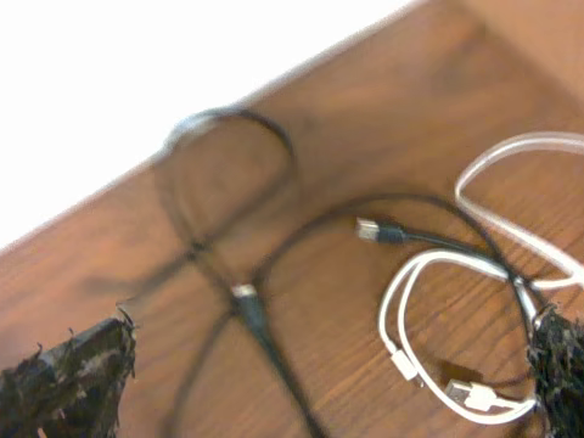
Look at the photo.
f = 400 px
Quick sanity check: point <150, 116> more than 10 centimeters out from the camera? Answer: yep
Point <308, 377> is how far from the camera? Round it. Answer: Estimated at 25 centimeters.
What's the distance to point <464, 382> from the camera position? Round it. Answer: Approximately 23 centimeters.
